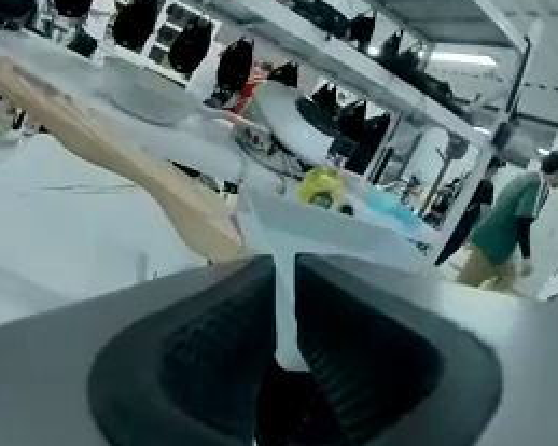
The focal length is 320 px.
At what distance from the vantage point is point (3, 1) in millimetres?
707

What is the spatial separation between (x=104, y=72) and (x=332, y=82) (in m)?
1.062

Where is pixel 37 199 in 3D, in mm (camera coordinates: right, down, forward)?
(-268, -9, 324)

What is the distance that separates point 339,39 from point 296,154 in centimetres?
35.0

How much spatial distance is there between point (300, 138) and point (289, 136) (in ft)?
0.106

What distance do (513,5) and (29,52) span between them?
3512 mm

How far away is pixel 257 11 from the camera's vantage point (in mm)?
651

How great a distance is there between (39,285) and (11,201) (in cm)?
11.8

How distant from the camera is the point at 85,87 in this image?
74.8cm

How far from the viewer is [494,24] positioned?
90.7 centimetres

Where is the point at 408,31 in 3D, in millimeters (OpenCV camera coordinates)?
(693, -950, 1413)

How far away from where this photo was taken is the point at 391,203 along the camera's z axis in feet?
4.049

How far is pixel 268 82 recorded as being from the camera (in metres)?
1.062

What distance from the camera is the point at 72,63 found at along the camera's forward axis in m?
0.840

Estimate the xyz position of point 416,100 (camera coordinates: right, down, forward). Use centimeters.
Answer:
(44.0, -36.3, 92.6)

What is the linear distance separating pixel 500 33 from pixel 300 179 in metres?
0.963

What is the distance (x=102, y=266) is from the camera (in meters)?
0.310

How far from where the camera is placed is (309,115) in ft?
3.173
